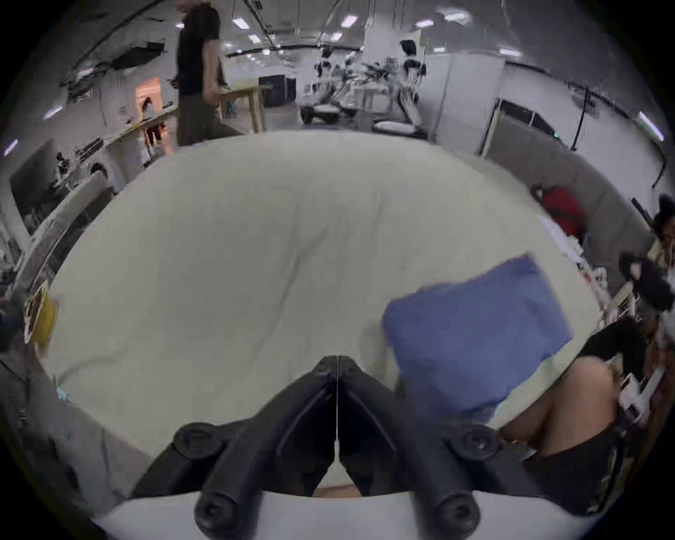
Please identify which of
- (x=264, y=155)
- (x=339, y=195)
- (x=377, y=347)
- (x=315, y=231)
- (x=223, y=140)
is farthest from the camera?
(x=223, y=140)

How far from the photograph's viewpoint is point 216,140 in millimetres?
773

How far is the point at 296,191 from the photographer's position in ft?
1.266

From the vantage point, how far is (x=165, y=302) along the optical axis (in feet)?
0.653

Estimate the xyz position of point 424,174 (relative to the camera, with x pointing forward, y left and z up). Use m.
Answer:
(0.517, -0.258, 0.285)

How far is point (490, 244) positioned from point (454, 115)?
3257mm

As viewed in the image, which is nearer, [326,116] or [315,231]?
[315,231]

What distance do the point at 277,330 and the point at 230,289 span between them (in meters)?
0.086

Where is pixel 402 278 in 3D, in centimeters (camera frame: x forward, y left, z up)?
(25.1, -8.5, -1.1)

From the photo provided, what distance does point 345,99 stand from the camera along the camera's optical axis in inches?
142.76

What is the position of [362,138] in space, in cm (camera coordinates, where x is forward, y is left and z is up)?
(75.7, -10.8, 58.3)

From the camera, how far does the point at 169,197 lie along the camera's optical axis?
38.4 cm

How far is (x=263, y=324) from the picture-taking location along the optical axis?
0.198 metres

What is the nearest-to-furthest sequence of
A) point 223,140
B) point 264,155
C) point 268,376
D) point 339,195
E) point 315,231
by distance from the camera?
point 268,376 → point 315,231 → point 339,195 → point 264,155 → point 223,140

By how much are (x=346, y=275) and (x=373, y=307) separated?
5.3 cm

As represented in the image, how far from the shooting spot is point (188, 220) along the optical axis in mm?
315

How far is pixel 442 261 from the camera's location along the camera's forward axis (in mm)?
280

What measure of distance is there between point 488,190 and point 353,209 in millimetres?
564

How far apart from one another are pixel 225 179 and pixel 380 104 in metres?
5.310

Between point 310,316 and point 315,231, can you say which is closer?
point 310,316

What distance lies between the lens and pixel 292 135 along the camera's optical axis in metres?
0.752

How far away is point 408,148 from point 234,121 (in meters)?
5.454

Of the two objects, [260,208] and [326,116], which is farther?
[326,116]
